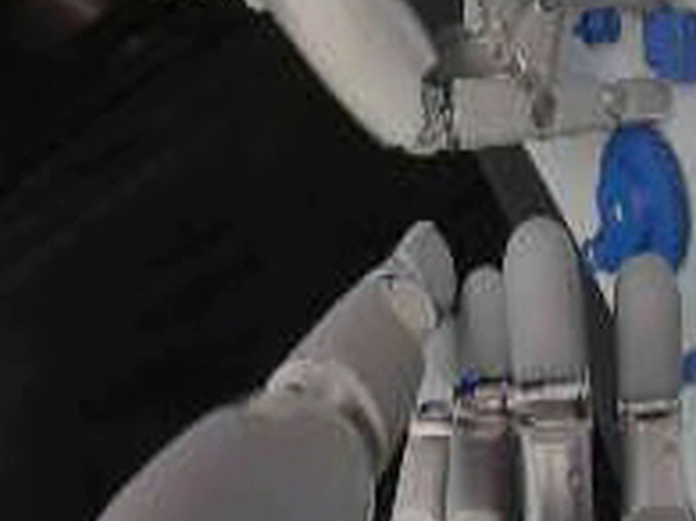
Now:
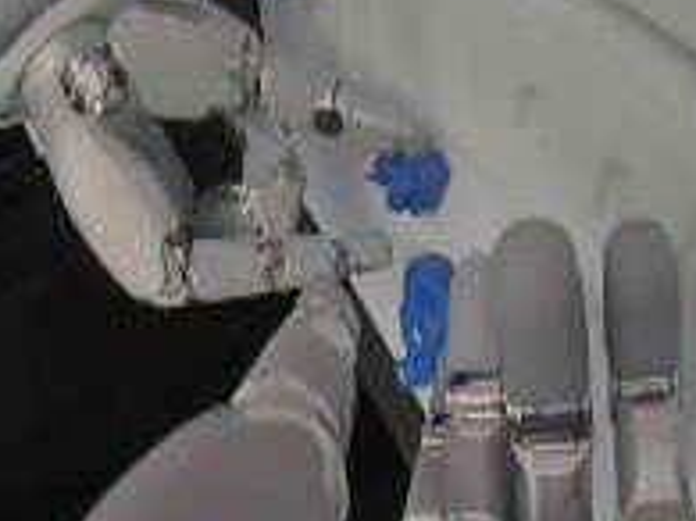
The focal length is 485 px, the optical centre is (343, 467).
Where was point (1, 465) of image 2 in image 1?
[146, 323]
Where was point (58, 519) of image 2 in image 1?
[202, 377]
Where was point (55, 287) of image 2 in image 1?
[200, 151]
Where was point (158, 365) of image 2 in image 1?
[308, 230]
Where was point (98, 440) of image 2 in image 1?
[244, 302]
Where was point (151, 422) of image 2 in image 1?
[300, 286]
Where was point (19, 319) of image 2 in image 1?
[164, 183]
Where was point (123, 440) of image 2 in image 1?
[270, 303]
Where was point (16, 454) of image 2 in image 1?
[160, 313]
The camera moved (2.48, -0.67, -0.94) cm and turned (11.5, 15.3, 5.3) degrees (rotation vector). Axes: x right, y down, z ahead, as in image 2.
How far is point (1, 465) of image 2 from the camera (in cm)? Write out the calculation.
In image 1: (146, 323)
Lens distortion: too large to triangulate
Depth ≈ 76.0 cm
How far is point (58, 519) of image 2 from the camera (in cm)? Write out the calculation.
In image 1: (202, 377)
Lens distortion: too large to triangulate
Depth ≈ 70.3 cm
